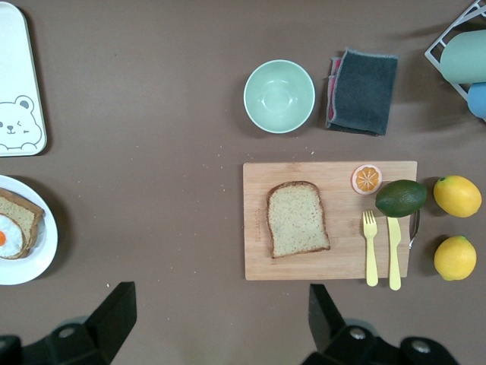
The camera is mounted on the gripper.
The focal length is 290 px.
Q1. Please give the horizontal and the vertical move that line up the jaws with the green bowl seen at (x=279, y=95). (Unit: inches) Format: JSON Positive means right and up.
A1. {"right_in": 3.0, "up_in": 6.9}

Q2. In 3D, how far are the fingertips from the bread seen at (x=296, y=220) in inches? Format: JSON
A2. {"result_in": 16.0}

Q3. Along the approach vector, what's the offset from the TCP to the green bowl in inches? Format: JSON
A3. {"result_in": 15.3}

